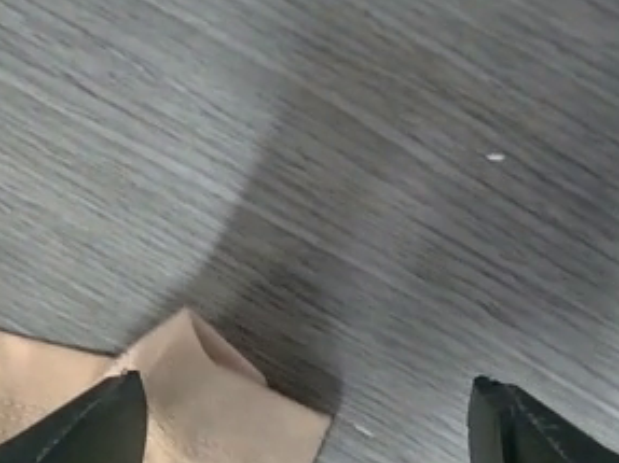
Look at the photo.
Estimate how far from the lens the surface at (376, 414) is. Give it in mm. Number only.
177

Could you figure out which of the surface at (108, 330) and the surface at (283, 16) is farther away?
surface at (108, 330)

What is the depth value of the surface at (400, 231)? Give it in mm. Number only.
164

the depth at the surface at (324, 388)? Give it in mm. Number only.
177

